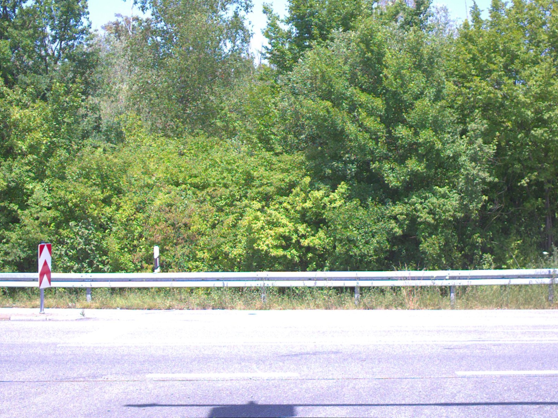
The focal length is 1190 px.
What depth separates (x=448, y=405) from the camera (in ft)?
30.7

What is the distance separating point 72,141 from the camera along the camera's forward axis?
3030cm

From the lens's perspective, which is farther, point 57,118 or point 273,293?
point 57,118

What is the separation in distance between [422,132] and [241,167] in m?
5.85

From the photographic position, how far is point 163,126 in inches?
1495

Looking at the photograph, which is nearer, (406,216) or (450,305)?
(450,305)

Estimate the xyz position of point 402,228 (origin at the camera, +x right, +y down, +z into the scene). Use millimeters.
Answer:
(2748, 431, 26507)

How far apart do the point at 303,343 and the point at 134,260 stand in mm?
13676

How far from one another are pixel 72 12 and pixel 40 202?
606 cm

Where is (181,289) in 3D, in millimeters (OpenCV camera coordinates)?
(-2093, 1734, 25697)

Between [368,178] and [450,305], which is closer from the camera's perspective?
[450,305]

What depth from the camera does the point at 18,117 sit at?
2935cm

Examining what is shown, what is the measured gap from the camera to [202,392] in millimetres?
10093

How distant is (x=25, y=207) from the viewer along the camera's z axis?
2879cm

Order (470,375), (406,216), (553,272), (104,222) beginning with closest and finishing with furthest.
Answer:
(470,375) → (553,272) → (406,216) → (104,222)

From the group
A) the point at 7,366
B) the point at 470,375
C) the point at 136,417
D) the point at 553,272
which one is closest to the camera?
the point at 136,417

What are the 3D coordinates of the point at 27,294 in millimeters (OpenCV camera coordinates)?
(-3494, 1174, 16551)

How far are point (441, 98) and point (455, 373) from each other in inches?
633

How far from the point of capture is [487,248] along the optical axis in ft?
93.1

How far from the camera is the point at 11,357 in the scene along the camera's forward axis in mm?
13262

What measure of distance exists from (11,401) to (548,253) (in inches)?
819

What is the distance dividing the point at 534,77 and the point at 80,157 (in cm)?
1190

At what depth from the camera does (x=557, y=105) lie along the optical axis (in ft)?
88.6
